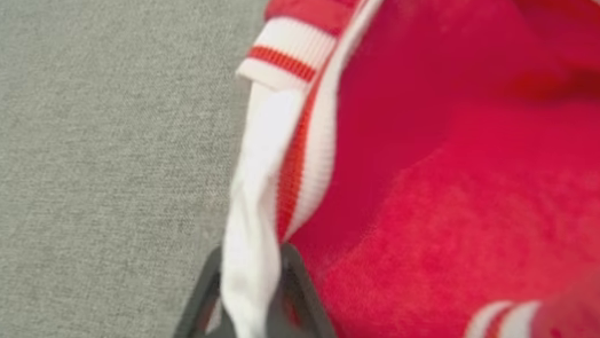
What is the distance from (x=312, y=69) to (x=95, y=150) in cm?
13.1

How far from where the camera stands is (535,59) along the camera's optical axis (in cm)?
13.1

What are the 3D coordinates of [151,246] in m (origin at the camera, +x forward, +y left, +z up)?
(0.177, 0.048, -0.025)

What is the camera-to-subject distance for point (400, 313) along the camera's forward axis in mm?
124

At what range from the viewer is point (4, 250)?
0.671ft

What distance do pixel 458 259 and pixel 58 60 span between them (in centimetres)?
21.8

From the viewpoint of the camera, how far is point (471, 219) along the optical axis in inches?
5.11

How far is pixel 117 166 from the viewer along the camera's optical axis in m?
0.204

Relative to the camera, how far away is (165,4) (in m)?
0.256

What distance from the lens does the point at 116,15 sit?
0.267m

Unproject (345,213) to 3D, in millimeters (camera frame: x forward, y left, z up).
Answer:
(137, -11, -11)

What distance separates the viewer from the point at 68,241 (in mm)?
193

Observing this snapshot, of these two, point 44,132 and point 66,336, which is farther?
point 44,132

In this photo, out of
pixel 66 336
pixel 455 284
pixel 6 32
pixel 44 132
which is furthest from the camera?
pixel 6 32

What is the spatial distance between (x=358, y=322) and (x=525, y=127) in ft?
0.193

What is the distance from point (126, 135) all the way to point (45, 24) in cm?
12.7

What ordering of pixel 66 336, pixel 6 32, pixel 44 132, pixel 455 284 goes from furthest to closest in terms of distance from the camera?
pixel 6 32 > pixel 44 132 > pixel 66 336 > pixel 455 284

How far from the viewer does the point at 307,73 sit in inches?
4.46

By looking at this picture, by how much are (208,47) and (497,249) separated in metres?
0.142

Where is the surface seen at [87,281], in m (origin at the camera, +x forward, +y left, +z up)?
(0.180, 0.071, -0.038)

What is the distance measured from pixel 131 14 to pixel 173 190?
0.383 ft

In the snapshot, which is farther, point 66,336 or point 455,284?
point 66,336

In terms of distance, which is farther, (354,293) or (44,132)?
(44,132)
